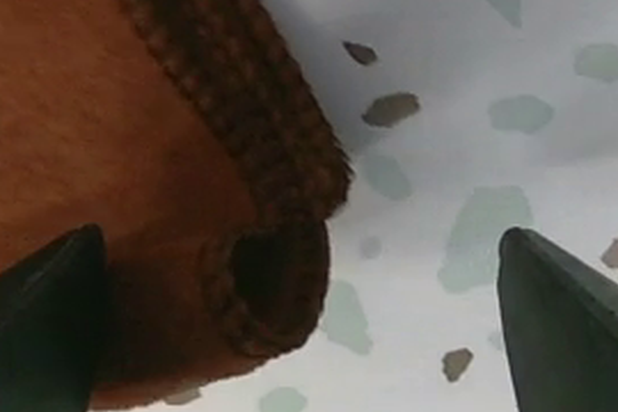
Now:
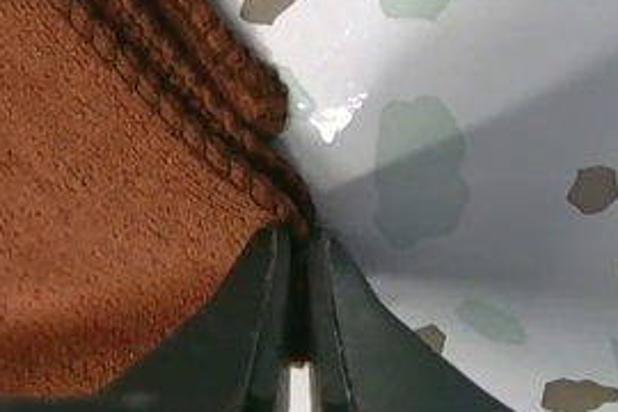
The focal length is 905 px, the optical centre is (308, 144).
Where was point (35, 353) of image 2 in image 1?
hidden
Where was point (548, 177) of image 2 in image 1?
[589, 243]
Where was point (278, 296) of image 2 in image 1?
on the gripper
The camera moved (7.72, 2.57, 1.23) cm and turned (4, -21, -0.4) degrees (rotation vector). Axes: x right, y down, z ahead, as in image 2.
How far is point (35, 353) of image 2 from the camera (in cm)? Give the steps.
In image 1: hidden, so can't triangulate
Depth by eye ≈ 18.8 cm
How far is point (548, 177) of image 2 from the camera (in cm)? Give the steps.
In image 1: (589, 243)
Lens distortion: small
Corrected for the turn = (589, 243) rotated by (-4, 21, 0.4) degrees = (1027, 341)
Shift in x = 1027 - 548 = 479 px
Pixels from centre = 1027 - 308 = 719 px
Depth = (focal length · move right - pixels from centre · move ahead) / shift = (905 · 7.72 - 719 · 1.23) / 479 = (6986.6 - 884.37) / 479 = 6102.23 / 479 = 12.7 cm
